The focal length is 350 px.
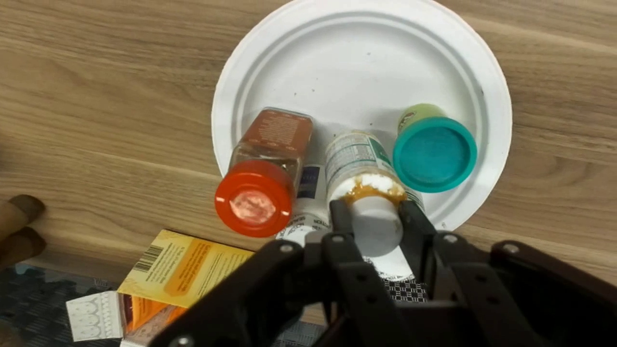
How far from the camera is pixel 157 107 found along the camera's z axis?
293mm

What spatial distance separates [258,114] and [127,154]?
14.0 cm

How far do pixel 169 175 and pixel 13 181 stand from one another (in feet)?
0.553

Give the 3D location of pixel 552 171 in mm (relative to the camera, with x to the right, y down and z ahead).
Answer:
(190, -3, 277)

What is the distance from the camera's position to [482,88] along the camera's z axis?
9.21 inches

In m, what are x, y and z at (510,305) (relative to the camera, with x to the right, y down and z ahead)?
(0.049, 0.032, 0.087)

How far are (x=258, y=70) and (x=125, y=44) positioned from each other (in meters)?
0.108

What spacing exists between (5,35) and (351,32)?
271mm

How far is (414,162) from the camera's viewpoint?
22.7 cm

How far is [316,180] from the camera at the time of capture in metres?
0.268

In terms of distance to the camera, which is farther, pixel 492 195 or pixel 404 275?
pixel 492 195

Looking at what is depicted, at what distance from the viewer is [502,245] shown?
0.121m

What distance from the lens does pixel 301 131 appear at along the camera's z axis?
0.246 m

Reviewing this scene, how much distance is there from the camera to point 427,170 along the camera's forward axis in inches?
9.01

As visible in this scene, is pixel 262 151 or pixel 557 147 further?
pixel 557 147

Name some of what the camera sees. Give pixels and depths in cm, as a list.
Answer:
- green tub (435, 154): 22.3 cm

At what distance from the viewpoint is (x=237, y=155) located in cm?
20.9

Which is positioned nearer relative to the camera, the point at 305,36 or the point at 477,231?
the point at 305,36
